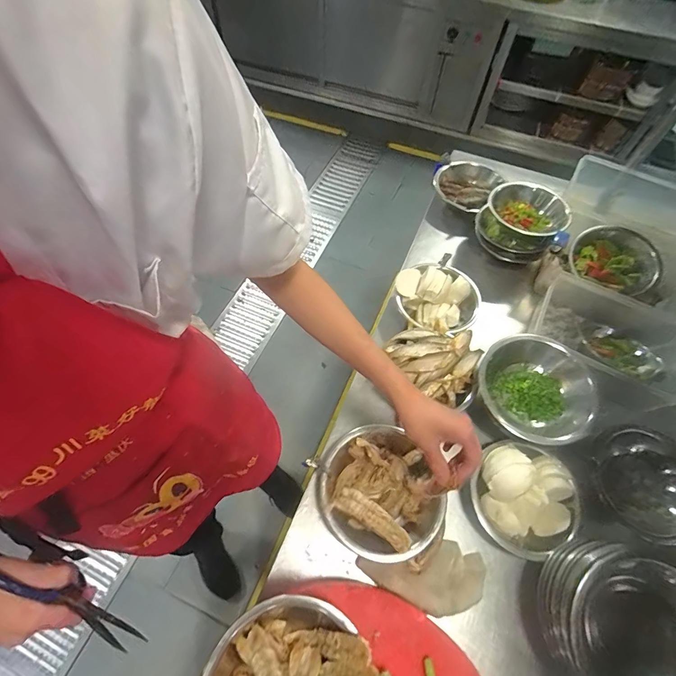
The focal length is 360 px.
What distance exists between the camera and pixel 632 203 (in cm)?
109.5

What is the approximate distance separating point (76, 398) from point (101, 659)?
147.7 centimetres

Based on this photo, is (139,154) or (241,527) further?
(241,527)

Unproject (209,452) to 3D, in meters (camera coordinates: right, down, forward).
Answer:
(-0.188, 0.168, 0.523)

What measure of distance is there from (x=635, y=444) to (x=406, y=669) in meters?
0.566

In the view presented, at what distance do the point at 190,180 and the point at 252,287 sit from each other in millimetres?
1763

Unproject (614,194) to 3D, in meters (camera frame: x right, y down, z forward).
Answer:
(0.867, -0.451, 1.116)

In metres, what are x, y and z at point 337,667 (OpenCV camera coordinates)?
(-0.001, 0.406, 0.439)

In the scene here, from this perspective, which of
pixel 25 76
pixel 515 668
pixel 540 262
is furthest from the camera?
pixel 540 262

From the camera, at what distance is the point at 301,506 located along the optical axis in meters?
0.661

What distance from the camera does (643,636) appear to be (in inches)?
19.63

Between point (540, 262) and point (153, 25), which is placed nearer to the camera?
point (153, 25)

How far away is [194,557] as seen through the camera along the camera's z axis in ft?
4.242

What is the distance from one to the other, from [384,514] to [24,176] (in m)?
0.620

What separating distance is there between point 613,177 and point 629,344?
0.582 m

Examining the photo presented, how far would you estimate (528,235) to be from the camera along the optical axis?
2.821 ft

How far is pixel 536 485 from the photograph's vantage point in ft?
2.077

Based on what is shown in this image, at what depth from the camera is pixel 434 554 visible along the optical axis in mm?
599

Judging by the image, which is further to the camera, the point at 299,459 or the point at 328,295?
the point at 299,459

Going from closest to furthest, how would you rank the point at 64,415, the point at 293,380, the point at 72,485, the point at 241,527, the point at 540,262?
the point at 64,415 < the point at 72,485 < the point at 540,262 < the point at 241,527 < the point at 293,380

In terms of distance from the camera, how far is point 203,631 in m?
1.232

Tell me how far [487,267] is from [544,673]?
0.837 meters

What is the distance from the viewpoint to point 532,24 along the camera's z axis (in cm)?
207.1
